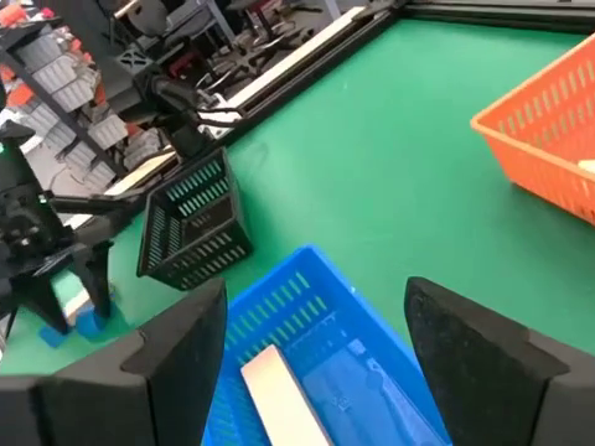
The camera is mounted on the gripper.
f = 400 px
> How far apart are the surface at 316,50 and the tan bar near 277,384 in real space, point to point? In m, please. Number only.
0.509
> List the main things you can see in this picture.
Blue, black and orange baskets, a pale bar, a green tabletop, black gripper fingers, a robot arm, shelves of bins
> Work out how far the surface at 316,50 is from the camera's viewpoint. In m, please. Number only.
0.603
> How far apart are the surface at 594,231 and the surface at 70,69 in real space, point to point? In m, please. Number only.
2.431
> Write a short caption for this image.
A robot's wrist camera looks down past its gripper at plastic baskets on a green work table.
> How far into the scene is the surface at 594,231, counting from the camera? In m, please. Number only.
0.237
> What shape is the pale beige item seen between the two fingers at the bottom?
It is a long, narrow rectangle.
